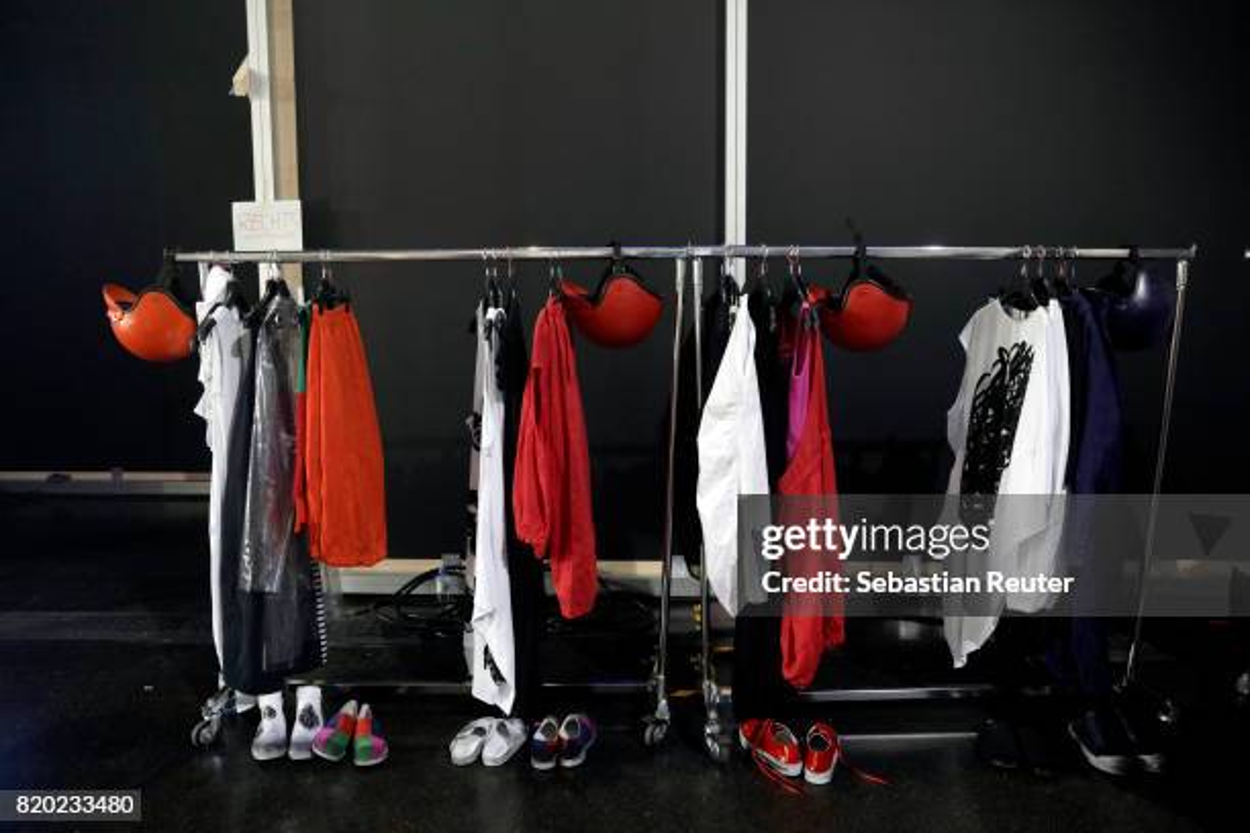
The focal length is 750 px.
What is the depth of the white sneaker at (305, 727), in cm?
213.3
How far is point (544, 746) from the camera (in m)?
2.04
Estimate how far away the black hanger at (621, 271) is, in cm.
192.9
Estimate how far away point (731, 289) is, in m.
1.93
